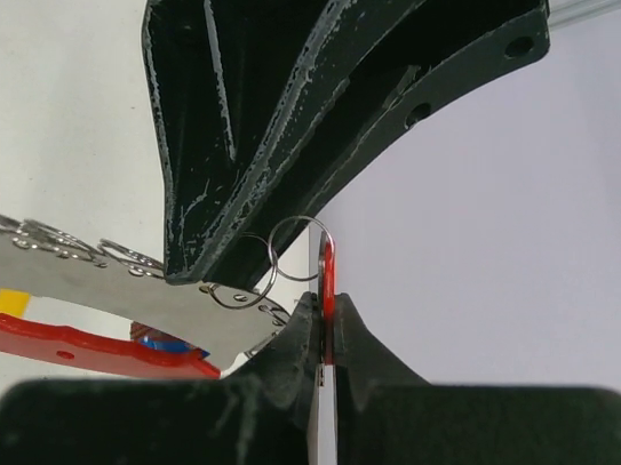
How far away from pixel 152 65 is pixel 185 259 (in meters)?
0.06

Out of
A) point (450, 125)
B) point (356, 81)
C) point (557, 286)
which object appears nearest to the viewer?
point (356, 81)

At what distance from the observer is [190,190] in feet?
0.41

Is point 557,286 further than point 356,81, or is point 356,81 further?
point 557,286

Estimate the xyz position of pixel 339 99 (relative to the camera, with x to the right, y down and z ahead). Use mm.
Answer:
(8, -38, 130)

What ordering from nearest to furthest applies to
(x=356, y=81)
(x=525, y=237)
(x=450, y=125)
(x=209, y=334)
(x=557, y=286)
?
(x=356, y=81) → (x=209, y=334) → (x=557, y=286) → (x=525, y=237) → (x=450, y=125)

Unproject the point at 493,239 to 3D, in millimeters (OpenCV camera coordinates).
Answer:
(305, 11, 727)

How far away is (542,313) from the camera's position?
65.2cm

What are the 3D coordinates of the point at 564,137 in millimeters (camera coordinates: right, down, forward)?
(426, -159, 728)

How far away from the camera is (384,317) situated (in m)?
0.77

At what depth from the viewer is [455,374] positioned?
0.68 meters

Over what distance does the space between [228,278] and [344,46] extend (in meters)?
0.07

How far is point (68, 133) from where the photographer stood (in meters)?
0.44

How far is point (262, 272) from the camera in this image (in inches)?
5.51

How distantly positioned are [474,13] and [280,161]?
0.07 m

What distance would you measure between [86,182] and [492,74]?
0.42 metres

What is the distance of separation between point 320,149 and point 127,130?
1.453ft

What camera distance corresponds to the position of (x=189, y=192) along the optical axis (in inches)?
4.97

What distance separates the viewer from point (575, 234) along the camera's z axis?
0.67 m

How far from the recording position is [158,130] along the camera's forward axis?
130 mm

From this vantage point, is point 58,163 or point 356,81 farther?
point 58,163

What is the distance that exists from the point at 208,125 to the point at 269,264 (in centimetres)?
4.5

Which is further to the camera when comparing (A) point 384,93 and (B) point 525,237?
(B) point 525,237
